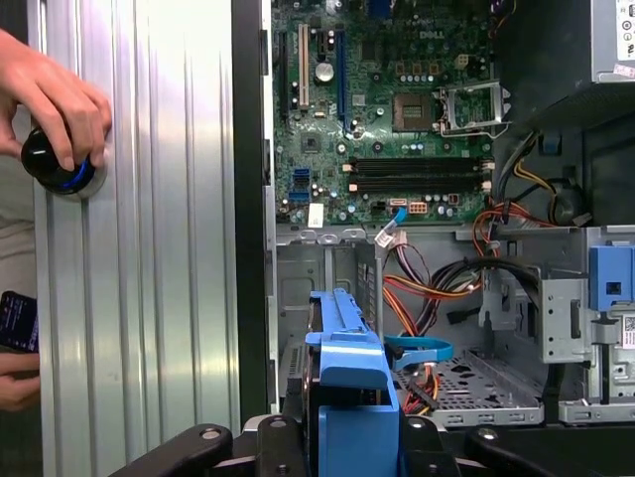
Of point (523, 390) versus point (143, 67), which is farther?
point (143, 67)

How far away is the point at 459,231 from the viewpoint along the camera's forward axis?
0.429 meters

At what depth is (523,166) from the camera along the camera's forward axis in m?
0.434

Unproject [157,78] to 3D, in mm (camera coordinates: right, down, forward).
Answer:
(-179, -185, 435)

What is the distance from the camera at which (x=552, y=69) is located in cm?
33.0

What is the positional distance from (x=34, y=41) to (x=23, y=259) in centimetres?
37.9

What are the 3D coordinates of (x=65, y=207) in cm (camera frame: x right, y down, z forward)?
(-28.0, -4.1, 43.2)

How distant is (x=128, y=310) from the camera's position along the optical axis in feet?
1.426

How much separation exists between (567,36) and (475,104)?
118 mm

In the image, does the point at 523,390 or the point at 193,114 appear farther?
the point at 193,114

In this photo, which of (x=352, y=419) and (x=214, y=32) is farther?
(x=214, y=32)

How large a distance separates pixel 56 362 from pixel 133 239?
6.30 inches

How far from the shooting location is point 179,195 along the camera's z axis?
43.6 cm

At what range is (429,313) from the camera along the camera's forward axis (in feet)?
1.225

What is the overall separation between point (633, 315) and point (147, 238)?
17.74 inches

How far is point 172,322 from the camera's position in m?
0.436

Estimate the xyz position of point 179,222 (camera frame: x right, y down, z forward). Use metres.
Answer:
(-0.154, -0.024, 0.436)

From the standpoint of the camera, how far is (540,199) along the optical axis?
1.425 feet

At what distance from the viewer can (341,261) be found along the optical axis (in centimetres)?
43.3

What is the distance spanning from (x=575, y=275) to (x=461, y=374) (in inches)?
5.75

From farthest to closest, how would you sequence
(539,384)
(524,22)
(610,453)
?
(524,22) > (539,384) > (610,453)

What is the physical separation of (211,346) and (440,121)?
0.351 metres

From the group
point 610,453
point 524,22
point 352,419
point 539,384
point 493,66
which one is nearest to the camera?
point 352,419
